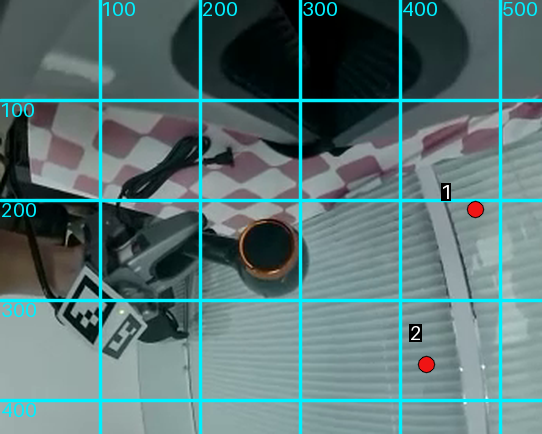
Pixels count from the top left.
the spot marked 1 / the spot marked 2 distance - 12.3 inches
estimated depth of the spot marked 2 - 12.3 inches
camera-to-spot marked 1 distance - 13.2 inches
